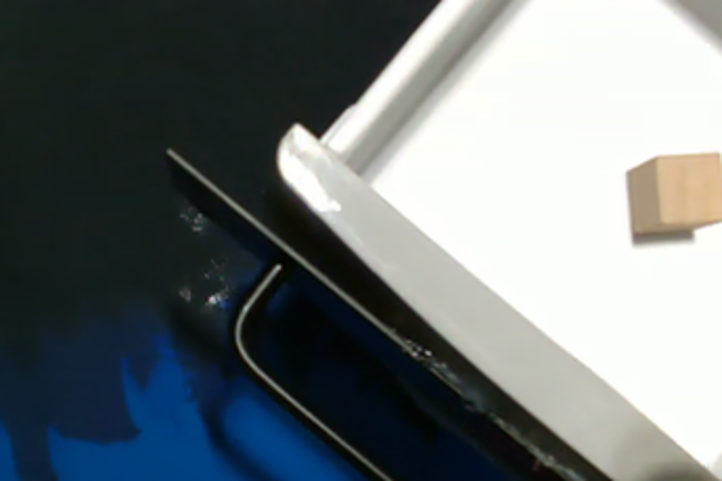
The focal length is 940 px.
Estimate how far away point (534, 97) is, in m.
0.288
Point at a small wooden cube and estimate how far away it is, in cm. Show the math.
Pixel: (674, 182)
Opposite edges: (672, 155), (680, 230)
Apparent span = sqrt((680 - 672)**2 + (230 - 155)**2) = 75 px
Physical span ~ 2.1 cm
Depth = focal length * physical span / apparent span = 940 * 2.1 / 75 = 26.3 cm
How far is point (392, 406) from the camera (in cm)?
38.3
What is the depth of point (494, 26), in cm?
28.9
